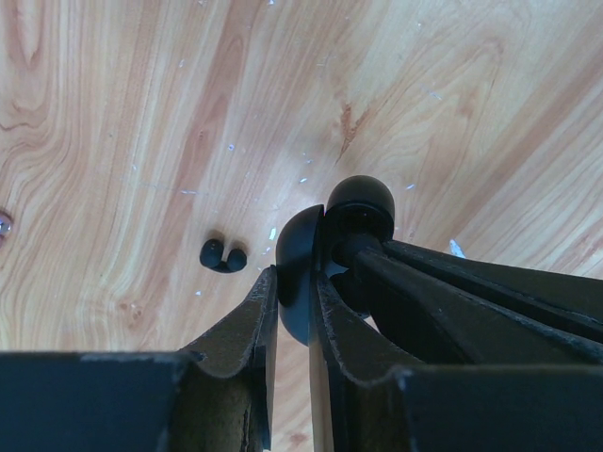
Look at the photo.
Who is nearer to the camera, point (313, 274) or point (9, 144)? Point (313, 274).
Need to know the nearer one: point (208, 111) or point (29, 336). Point (208, 111).
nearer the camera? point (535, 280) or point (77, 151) Point (535, 280).
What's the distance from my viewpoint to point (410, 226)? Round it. 22 cm.
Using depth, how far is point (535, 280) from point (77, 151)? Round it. 22 cm.
